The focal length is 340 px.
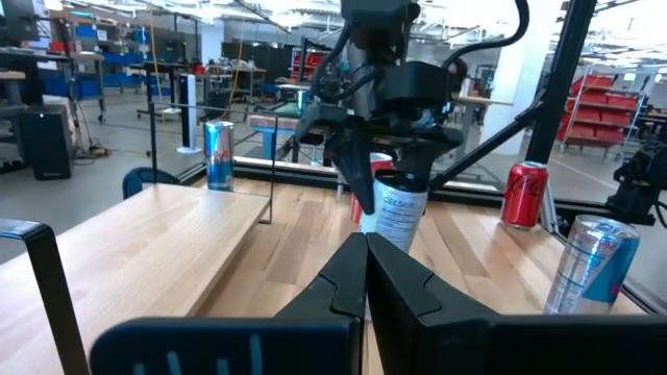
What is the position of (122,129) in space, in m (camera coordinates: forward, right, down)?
(4.717, -3.003, -0.866)

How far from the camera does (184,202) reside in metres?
0.51

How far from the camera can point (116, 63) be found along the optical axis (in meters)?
4.47

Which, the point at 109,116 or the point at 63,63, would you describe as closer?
the point at 63,63

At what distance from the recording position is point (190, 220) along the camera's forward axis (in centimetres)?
45.2

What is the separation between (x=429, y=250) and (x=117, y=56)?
17.097 ft

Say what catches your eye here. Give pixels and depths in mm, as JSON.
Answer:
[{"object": "slim white can", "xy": [401, 211], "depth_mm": 314}]

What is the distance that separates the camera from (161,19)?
4.18 metres

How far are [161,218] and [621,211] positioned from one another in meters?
0.93

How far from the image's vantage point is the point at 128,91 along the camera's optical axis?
507.9 cm

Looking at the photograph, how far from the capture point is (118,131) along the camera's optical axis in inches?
181.43

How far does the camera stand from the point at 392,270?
0.254 feet

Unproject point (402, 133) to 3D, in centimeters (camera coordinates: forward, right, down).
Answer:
(32.4, 6.4, -5.5)

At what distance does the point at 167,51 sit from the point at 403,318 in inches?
195.88

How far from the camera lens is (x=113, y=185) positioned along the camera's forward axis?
9.990 feet

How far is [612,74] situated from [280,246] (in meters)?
5.56

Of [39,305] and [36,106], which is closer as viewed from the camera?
[39,305]

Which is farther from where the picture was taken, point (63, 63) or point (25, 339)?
point (63, 63)
